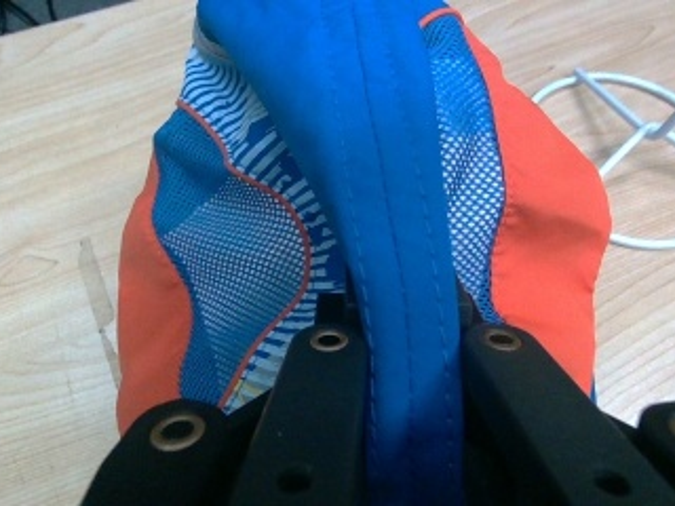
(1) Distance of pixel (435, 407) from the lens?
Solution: 7.6 cm
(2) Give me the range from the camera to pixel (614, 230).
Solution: 26.7 cm
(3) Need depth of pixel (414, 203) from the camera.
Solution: 8.3 cm
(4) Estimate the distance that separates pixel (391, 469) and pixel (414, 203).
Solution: 4.5 cm
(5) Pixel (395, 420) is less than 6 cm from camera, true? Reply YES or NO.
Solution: NO
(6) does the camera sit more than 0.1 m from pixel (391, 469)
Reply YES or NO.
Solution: NO
